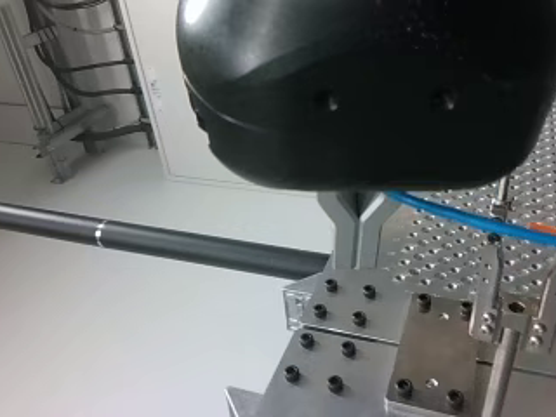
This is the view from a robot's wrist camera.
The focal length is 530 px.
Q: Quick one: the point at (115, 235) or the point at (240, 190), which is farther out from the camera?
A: the point at (240, 190)
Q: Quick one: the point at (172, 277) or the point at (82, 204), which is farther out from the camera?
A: the point at (82, 204)
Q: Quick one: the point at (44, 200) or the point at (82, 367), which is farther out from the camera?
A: the point at (44, 200)
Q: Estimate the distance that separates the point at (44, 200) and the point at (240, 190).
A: ~0.74 m
